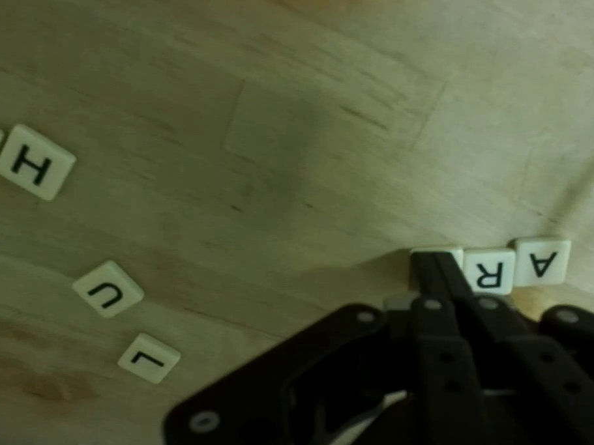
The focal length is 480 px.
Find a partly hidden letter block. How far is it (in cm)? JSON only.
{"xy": [106, 287], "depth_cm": 17.5}
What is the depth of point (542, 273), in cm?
17.6
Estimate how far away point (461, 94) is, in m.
0.146
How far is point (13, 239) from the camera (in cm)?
16.9
